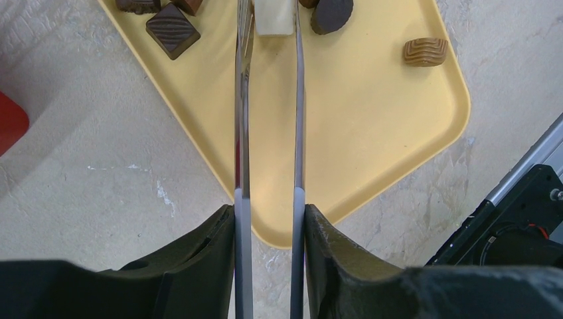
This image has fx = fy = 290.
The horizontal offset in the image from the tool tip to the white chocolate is 0.1 cm to the right.
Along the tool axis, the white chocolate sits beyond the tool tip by 7.8 cm.
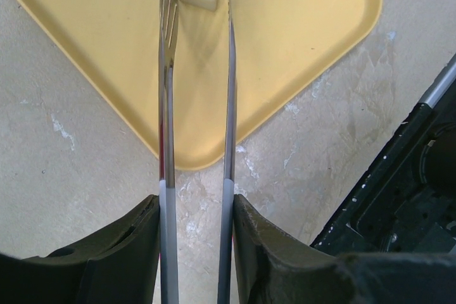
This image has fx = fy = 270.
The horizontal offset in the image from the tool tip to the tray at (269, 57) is 5.4 cm to the right.
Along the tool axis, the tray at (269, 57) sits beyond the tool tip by 12.2 cm.
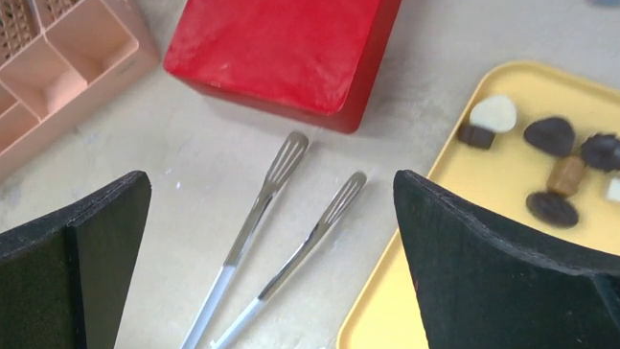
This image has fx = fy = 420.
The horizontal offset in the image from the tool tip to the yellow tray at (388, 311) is 9.7 cm to the right.
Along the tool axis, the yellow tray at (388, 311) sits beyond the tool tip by 2.1 cm.
